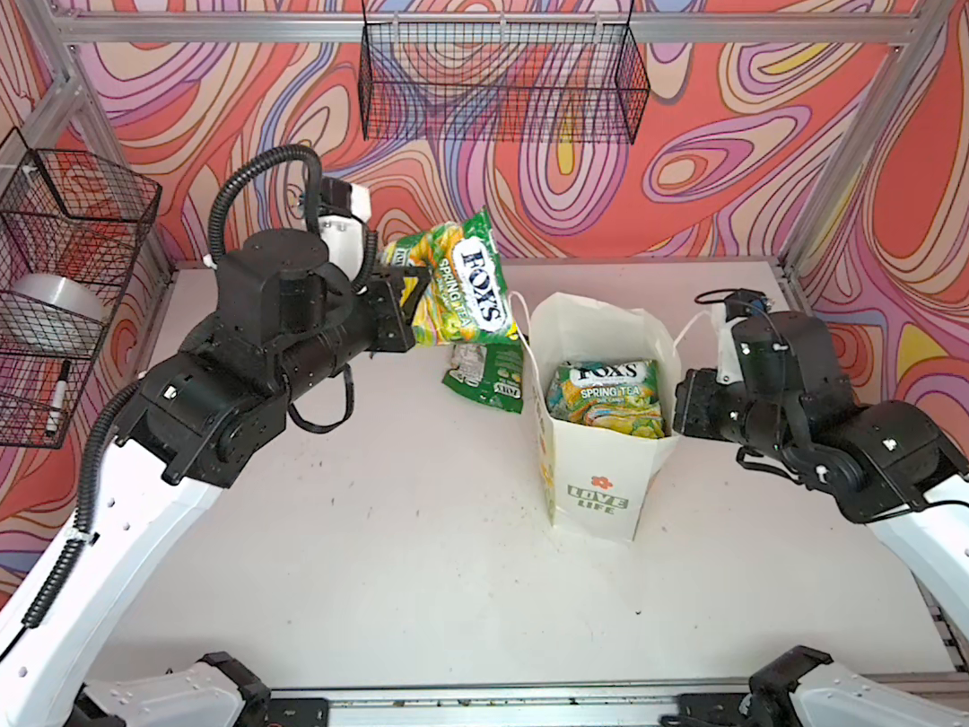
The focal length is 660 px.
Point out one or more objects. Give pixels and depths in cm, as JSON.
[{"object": "white cylinder in basket", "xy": [46, 302], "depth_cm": 70.2}]
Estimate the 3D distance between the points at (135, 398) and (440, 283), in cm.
29.4
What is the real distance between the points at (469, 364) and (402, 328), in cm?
51.1
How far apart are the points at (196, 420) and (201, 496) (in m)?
0.051
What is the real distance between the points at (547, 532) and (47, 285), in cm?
70.1
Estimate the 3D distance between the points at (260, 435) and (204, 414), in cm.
4.6
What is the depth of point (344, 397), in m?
0.549
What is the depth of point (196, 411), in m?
0.410
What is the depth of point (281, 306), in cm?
43.3
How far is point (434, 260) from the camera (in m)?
0.624
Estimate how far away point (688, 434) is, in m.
0.628
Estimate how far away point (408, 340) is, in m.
0.538
